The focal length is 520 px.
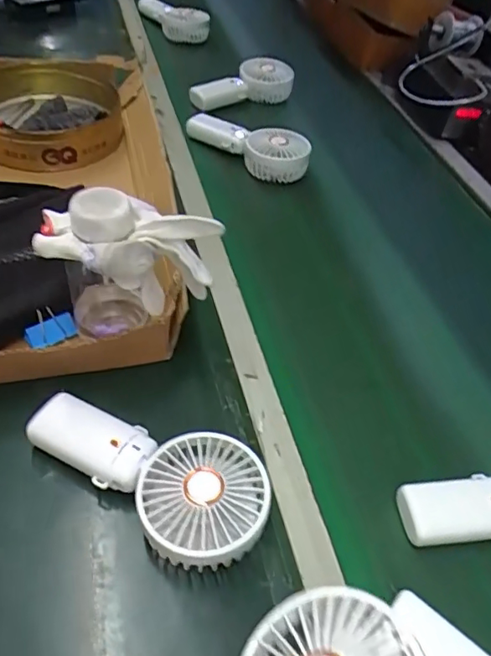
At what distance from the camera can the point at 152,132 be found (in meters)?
0.721

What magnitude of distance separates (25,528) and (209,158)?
1.755ft

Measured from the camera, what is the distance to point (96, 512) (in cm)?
37.3

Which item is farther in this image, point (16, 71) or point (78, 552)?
point (16, 71)

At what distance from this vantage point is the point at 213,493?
34.7 cm

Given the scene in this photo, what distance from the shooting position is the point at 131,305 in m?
0.466

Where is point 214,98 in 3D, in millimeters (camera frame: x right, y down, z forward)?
(-48, -353, 809)

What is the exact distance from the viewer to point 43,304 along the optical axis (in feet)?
1.457

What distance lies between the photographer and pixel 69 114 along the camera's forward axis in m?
0.643

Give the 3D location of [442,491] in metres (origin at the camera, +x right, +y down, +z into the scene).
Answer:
(0.153, 0.127, 0.407)

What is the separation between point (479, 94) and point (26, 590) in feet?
2.912

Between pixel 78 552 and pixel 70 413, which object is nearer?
pixel 78 552

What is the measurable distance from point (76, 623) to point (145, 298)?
8.88 inches

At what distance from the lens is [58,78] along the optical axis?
2.333 ft

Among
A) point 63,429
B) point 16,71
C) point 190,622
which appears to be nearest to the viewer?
point 190,622

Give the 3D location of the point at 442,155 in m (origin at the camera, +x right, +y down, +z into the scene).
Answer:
(0.317, -0.276, 0.842)

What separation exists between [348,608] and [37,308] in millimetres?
330

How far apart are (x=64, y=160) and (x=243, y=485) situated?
44.9 cm

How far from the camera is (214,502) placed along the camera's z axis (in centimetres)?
34.3

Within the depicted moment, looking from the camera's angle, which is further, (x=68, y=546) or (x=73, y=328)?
(x=73, y=328)

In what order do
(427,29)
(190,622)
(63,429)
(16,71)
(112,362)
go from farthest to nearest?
(427,29), (16,71), (112,362), (63,429), (190,622)

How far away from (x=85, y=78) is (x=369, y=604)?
27.61 inches

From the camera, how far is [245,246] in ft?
2.727
